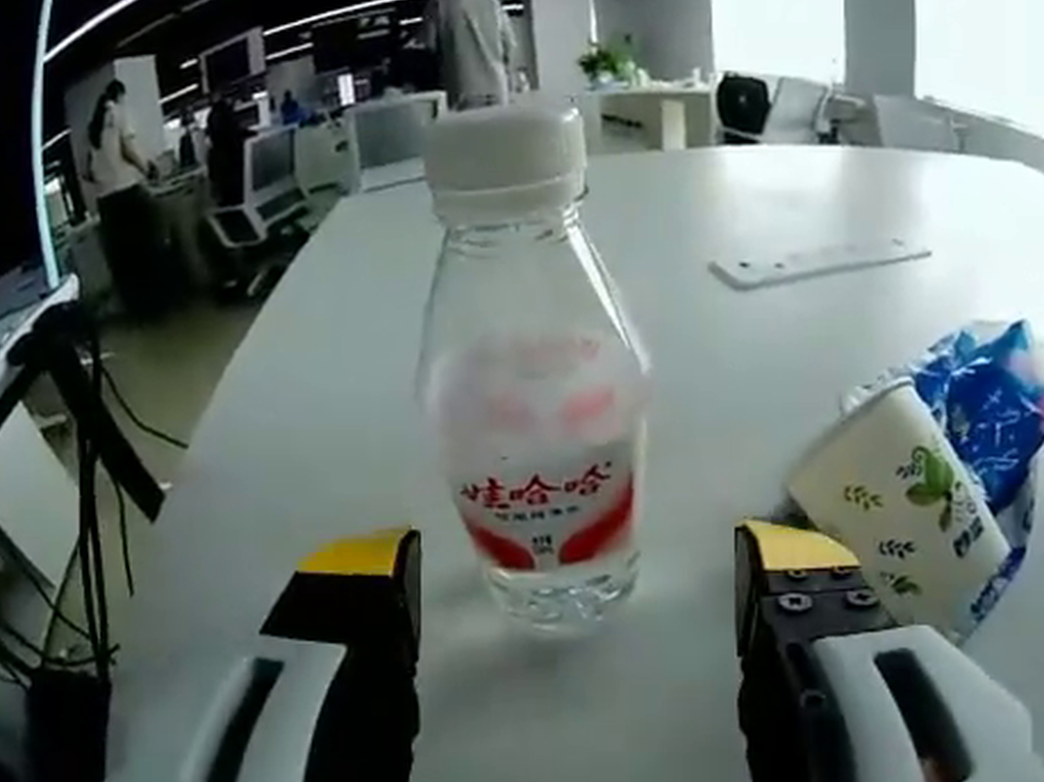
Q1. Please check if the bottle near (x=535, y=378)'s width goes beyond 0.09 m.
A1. No.

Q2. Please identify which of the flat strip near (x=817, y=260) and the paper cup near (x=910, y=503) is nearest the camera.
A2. It's the paper cup.

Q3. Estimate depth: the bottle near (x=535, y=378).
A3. Around 9.7 cm.

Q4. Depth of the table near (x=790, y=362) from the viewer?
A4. Roughly 29.7 cm.

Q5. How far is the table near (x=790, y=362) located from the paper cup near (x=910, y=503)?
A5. 18.5 cm

